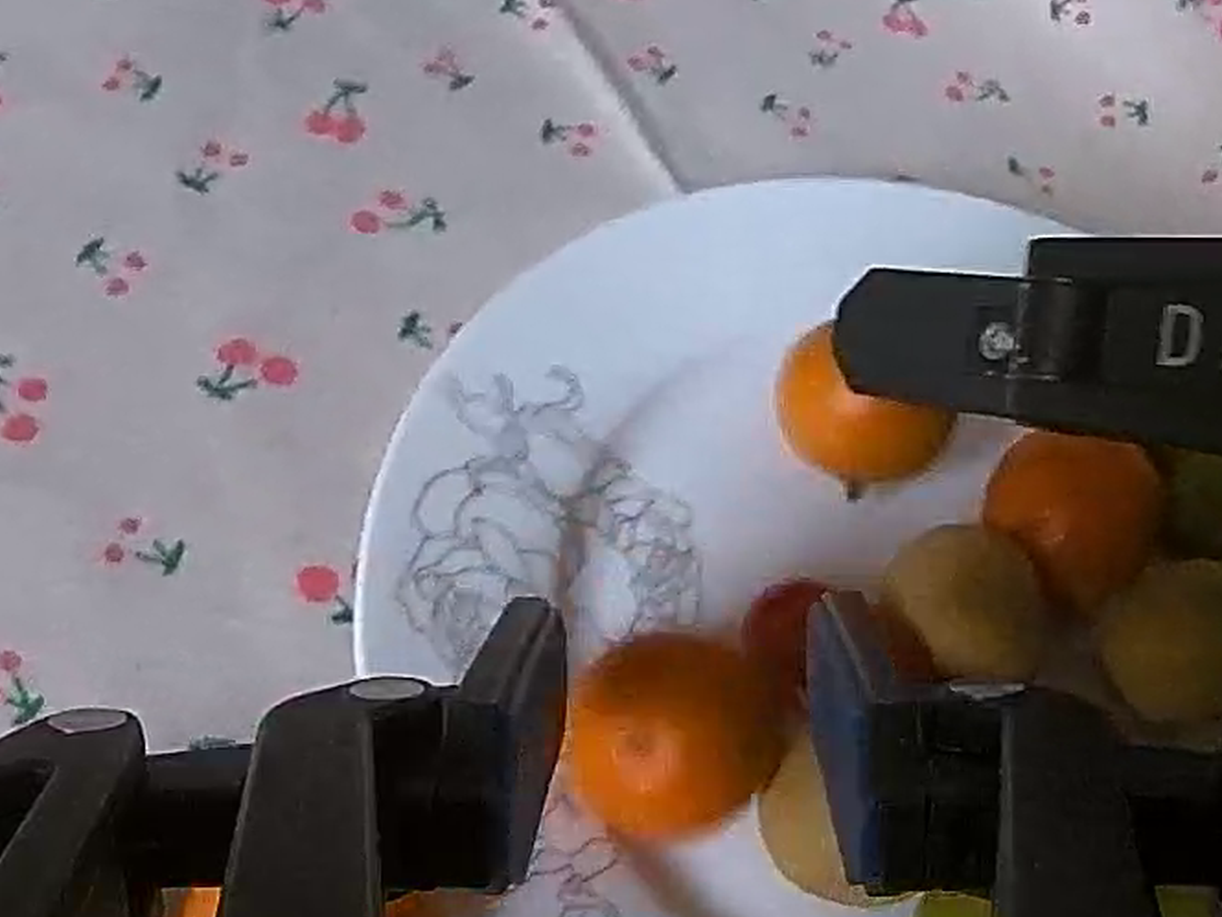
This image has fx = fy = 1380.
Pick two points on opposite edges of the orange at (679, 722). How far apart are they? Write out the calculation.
Actual size ≈ 3.0 cm
Edge pixels: (679, 632), (679, 842)
Size in the image = 842 − 632 = 210 px
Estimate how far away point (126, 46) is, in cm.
27.6
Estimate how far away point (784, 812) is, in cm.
18.1
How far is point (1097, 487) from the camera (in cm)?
22.6
